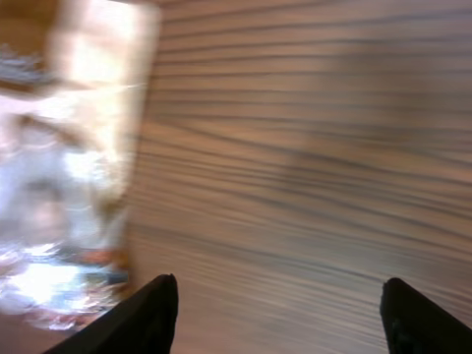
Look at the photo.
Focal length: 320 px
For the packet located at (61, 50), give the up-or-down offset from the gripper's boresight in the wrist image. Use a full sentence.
The up/down offset of the packet located at (61, 50) from the tool axis, in the end effector's frame, is 6.2 centimetres up.
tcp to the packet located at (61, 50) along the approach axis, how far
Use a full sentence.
In the gripper's forward direction, the gap from the tips to the packet located at (61, 50) measures 11.5 centimetres.
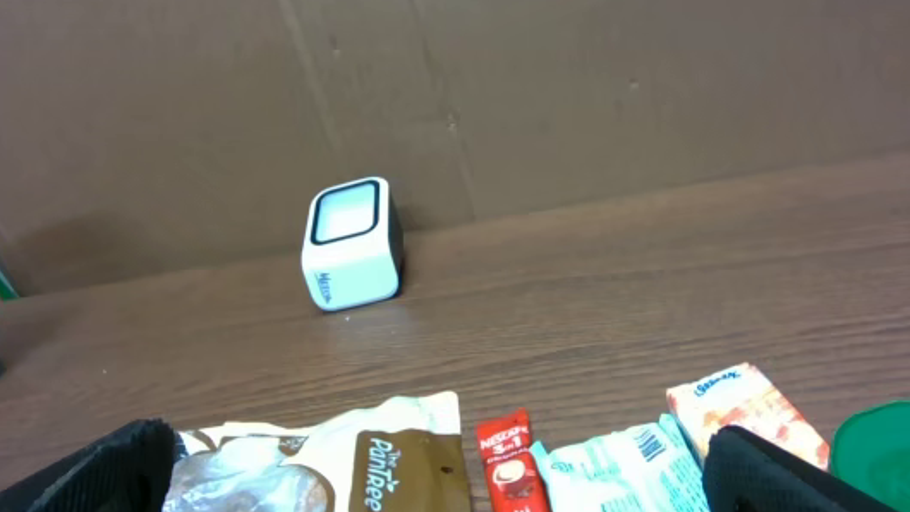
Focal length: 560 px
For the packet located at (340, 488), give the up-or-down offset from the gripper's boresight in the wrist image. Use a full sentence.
The up/down offset of the packet located at (340, 488) from the tool axis, in the end effector's frame, is 17.8 centimetres down.
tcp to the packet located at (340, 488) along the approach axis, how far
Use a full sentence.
In the gripper's forward direction, the gap from the tips to the packet located at (340, 488) measures 15.2 centimetres.
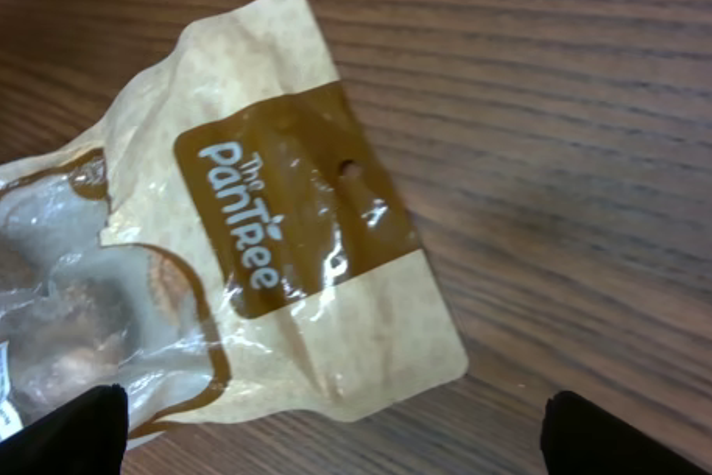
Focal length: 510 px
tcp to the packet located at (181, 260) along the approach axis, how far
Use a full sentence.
In the gripper's forward direction, the gap from the tips to the packet located at (181, 260) measures 8.8 centimetres.
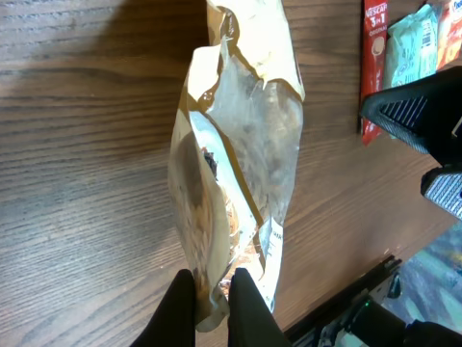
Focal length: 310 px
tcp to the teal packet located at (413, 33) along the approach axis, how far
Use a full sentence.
In the gripper's forward direction, the gap from the tips to the teal packet located at (413, 33) measures 26.3 centimetres.
